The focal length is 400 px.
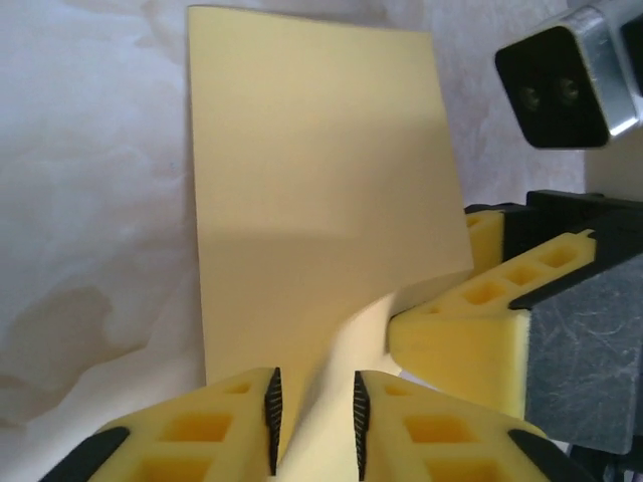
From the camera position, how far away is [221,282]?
0.138 meters

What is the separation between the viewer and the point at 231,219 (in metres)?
0.142

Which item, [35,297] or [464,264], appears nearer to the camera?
[35,297]

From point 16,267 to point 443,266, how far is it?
133mm

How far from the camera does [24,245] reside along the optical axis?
103 millimetres

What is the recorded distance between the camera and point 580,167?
1.402 ft

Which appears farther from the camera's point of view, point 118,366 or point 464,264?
point 464,264

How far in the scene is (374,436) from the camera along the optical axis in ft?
0.229

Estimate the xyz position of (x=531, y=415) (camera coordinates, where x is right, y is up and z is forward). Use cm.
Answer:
(5.8, -4.5, 10.4)

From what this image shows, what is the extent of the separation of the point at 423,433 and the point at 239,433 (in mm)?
33

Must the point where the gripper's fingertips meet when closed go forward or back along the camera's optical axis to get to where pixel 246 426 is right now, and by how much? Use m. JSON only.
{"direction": "back", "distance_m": 0.028}

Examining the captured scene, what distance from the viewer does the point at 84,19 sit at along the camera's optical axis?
118 mm

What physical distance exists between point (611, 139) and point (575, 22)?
3.7cm

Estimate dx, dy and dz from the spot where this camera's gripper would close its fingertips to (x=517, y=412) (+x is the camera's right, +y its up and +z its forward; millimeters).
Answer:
(53, -10, 9)

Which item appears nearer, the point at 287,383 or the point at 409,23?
the point at 287,383

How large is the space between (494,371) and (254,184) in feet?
0.328

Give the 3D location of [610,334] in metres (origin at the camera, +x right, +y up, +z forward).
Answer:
(0.076, -0.023, 0.101)

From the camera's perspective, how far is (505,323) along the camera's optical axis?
97mm

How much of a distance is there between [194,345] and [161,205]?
0.048 metres

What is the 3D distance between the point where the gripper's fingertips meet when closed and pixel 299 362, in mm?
57

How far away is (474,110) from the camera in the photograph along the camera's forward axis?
27.7cm

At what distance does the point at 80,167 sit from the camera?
0.373ft

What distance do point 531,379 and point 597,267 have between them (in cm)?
3.3

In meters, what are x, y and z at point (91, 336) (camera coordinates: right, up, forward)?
(-0.064, -0.026, 0.112)

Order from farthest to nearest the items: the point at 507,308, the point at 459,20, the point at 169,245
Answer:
1. the point at 459,20
2. the point at 169,245
3. the point at 507,308

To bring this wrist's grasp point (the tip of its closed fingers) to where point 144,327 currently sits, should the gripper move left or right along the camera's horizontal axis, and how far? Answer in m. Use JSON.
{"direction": "left", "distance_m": 0.053}

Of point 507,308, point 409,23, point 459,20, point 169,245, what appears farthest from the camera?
point 459,20
